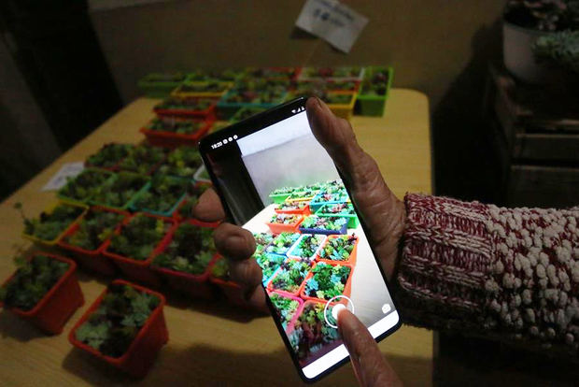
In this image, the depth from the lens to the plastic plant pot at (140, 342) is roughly 0.32 metres.
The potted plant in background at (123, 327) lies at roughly 0.33 metres from the camera.
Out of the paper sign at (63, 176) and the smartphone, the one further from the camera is the paper sign.
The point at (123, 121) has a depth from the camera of 0.64 metres.
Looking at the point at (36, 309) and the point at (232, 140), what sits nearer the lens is the point at (232, 140).
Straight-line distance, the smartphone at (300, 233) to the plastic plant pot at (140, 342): 0.14 metres.
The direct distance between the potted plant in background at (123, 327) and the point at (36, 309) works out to 0.07 metres.
